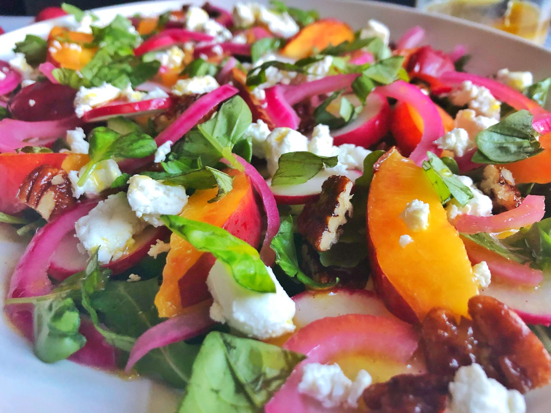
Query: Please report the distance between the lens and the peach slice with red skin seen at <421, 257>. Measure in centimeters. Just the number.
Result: 15.8
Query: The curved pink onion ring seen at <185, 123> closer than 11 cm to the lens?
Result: no
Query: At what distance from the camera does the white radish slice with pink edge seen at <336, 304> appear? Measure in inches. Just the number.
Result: 6.4
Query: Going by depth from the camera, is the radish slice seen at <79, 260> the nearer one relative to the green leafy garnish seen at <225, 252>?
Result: no
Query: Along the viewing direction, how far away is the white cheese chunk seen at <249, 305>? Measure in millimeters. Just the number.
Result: 150
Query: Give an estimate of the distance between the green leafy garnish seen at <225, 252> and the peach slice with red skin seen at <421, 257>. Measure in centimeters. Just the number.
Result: 5.6
